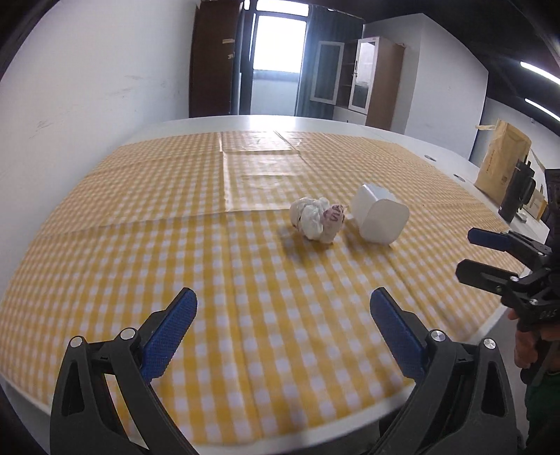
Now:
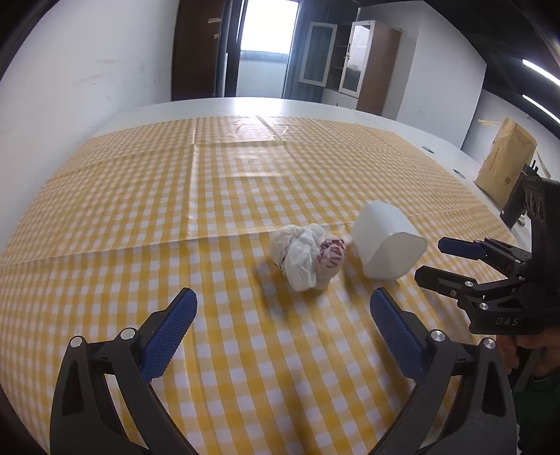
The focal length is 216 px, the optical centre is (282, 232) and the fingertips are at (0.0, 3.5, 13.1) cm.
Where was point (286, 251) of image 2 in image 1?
[301, 212]
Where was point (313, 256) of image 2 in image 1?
[321, 213]
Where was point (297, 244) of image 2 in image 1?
[309, 206]
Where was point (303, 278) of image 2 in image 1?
[314, 227]
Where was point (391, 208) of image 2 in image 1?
[382, 190]
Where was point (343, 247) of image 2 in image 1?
[343, 211]
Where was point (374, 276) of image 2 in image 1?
[369, 238]
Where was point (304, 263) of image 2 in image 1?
[314, 217]
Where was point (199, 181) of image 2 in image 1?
[231, 177]
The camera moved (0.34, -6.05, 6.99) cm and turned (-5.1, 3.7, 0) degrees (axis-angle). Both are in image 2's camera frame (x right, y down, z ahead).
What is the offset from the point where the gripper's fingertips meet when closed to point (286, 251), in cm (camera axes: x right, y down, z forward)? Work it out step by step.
Match in image 1: (301, 212)
Lens distortion: small
With the camera's turn undone = (301, 212) rotated by (5.1, -3.7, 0) degrees = (287, 192)
Parallax in y = 192 − 251 = -59 px
Pixels from centre = 192 − 232 = -40 px
Depth = (focal length × move down − pixels from centre × move ahead) ÷ parallax = (216 × (-6.05) − (-40) × 6.99) ÷ (-59) = (-1306.8 − (-279.6)) ÷ (-59) = -1027.2 ÷ (-59) = 17.4 cm
Right of the camera = (x − centre x) × depth ÷ focal length = (286 − 282) × 17.4 ÷ 216 = 0.3 cm
Down from the camera = (y − centre y) × depth ÷ focal length = (251 − 232) × 17.4 ÷ 216 = 1.5 cm
Offset = (right, down, depth) − fingertips = (0.3, 1.5, 17.4) − (0.0, 3.5, 13.1) = (0.3, -2.0, 4.3) cm
Between the fingers? no
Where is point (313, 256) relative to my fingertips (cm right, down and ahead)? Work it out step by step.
Match in image 1: (321, 213)
Lens distortion: small
With the camera's turn undone = (321, 213) rotated by (5.1, -3.7, 0) degrees = (307, 194)
Parallax in y = 194 − 256 = -62 px
Pixels from centre = 194 − 232 = -38 px
Depth = (focal length × move down − pixels from centre × move ahead) ÷ parallax = (216 × (-6.05) − (-38) × 6.99) ÷ (-62) = (-1306.8 − (-265.62)) ÷ (-62) = -1041.18 ÷ (-62) = 16.8 cm
Right of the camera = (x − centre x) × depth ÷ focal length = (313 − 282) × 16.8 ÷ 216 = 2.4 cm
Down from the camera = (y − centre y) × depth ÷ focal length = (256 − 232) × 16.8 ÷ 216 = 1.9 cm
Offset = (right, down, depth) − fingertips = (2.4, 1.9, 16.8) − (0.0, 3.5, 13.1) = (2.4, -1.6, 3.7) cm
Between the fingers? no
